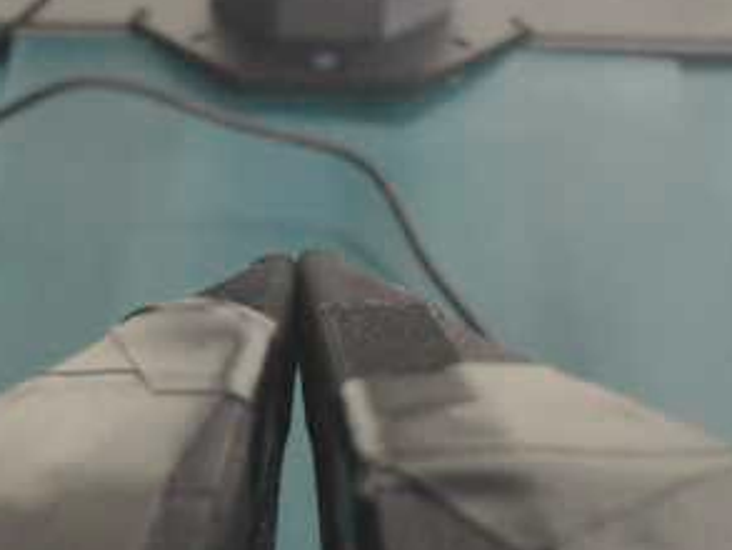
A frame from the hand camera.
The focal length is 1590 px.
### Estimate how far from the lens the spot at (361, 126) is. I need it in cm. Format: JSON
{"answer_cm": 72.7}

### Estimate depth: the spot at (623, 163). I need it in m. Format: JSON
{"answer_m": 0.709}

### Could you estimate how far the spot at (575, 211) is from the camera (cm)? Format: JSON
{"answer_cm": 67.8}

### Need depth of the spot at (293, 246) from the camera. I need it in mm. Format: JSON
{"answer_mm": 650}

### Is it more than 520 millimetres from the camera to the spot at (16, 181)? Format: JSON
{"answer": true}

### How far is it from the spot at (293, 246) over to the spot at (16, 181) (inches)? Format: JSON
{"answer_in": 5.1}

